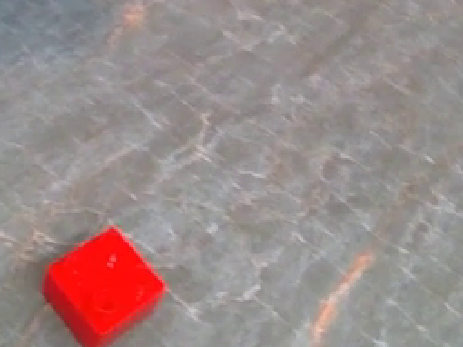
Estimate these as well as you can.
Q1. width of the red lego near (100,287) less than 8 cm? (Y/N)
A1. Y

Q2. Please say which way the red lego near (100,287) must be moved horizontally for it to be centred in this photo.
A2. right

